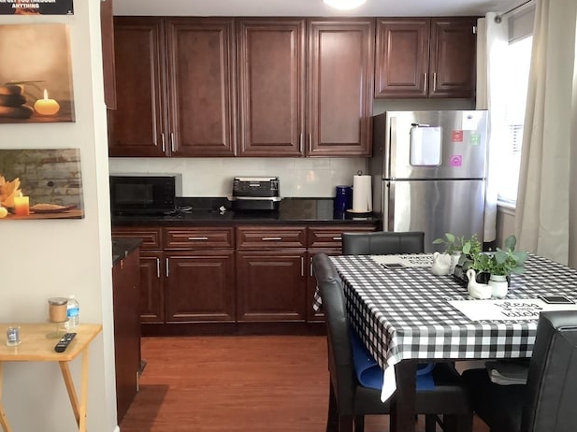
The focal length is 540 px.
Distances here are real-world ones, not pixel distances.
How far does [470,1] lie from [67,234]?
2.98m

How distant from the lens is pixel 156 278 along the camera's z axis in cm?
393

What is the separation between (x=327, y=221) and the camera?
12.9 feet

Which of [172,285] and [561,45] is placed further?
[172,285]

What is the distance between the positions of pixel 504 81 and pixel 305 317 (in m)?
2.23

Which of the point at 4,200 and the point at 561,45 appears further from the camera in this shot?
the point at 561,45

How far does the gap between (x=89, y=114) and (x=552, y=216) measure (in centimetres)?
242

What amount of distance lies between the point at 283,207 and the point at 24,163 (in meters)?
2.42

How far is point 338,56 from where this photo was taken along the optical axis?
4035 millimetres

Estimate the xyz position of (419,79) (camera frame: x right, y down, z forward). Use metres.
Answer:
(0.99, -1.03, 4.06)

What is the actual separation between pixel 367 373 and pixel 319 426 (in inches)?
32.1

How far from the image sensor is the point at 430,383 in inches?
78.8

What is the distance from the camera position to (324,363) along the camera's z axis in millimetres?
3518

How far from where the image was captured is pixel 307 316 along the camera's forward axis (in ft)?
13.1

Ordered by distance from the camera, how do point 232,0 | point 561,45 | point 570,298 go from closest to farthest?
point 570,298 → point 561,45 → point 232,0

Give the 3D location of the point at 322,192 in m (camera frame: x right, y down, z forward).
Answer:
(0.28, -0.20, 4.50)

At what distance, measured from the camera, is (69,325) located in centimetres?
222

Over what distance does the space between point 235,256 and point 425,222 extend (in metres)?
1.39

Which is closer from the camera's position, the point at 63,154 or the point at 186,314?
the point at 63,154

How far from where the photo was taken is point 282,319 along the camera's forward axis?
4.01 meters

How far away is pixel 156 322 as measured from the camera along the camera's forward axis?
398cm

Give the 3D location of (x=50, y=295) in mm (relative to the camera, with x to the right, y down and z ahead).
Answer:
(-1014, 341, 2306)

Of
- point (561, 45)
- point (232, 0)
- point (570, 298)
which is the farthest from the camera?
point (232, 0)
